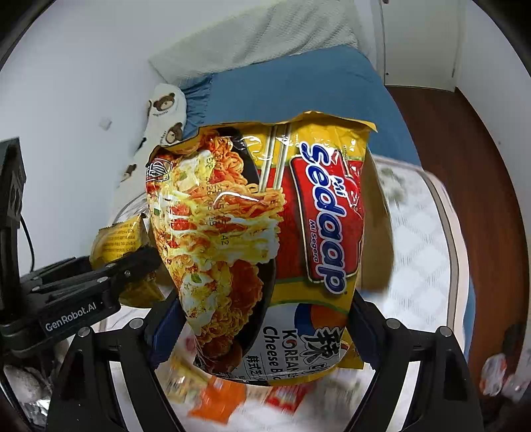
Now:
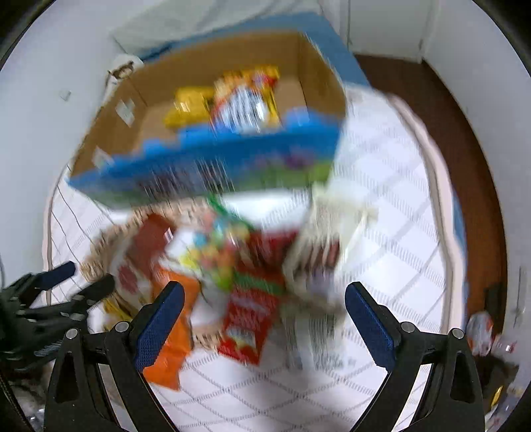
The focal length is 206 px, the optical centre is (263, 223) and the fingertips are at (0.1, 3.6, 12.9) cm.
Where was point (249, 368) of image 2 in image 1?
[286, 414]
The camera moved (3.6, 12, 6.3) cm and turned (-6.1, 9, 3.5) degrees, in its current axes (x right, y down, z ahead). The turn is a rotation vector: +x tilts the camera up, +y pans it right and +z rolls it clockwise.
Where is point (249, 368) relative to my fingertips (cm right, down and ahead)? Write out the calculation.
Same point in image 1: (286, 414)
Lens distortion: too large to triangulate
Depth by eye ≈ 20.5 cm
Right of the camera ≈ -1.7 cm
Down from the camera ≈ 17.6 cm
From the fingertips = (right, down, depth) - fingertips = (-1.7, 17.6, 20.5) - (0.1, 3.6, 12.9) = (-1.8, 14.0, 7.6) cm
Would the fingertips close on that exact spot? no
